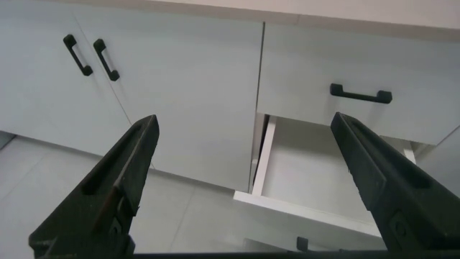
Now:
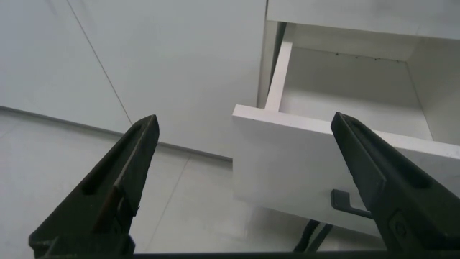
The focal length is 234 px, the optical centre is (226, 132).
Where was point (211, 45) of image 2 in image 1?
[217, 122]
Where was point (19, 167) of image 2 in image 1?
[54, 194]
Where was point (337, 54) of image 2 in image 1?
hidden
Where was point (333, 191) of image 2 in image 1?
[297, 238]
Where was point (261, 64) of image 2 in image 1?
[253, 136]
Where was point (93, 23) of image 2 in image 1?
[128, 101]
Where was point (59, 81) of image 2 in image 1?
[92, 129]
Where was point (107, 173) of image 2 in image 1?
on the gripper
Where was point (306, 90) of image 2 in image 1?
[288, 145]
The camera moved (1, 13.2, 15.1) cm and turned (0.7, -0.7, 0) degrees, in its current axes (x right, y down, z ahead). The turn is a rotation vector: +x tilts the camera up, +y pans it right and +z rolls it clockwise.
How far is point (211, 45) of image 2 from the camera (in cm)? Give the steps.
In image 1: (217, 122)
Lens distortion: small
With the camera's turn undone = (217, 122) rotated by (-0.7, 0.7, 0) degrees = (220, 125)
Disparity in y = 125 − 45 = 80 px
Pixels from centre = 125 − 132 = -7 px
Depth = (focal length × move down − pixels from centre × move ahead) ÷ disparity = (234 × 13.2 − (-7) × 15.1) ÷ 80 = (3088.8 − (-105.7)) ÷ 80 = 3194.5 ÷ 80 = 39.9 cm
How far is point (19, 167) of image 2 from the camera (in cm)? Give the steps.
In image 1: (54, 194)
Lens distortion: small
With the camera's turn undone = (54, 194) rotated by (-0.7, 0.7, 0) degrees = (58, 197)
Disparity in x = 58 − 19 = 39 px
Pixels from centre = 58 − 226 = -168 px
Depth = (focal length × move right − pixels from centre × move ahead) ÷ disparity = (234 × 1 − (-168) × 15.1) ÷ 39 = (234 − (-2536.8)) ÷ 39 = 2770.8 ÷ 39 = 71.0 cm
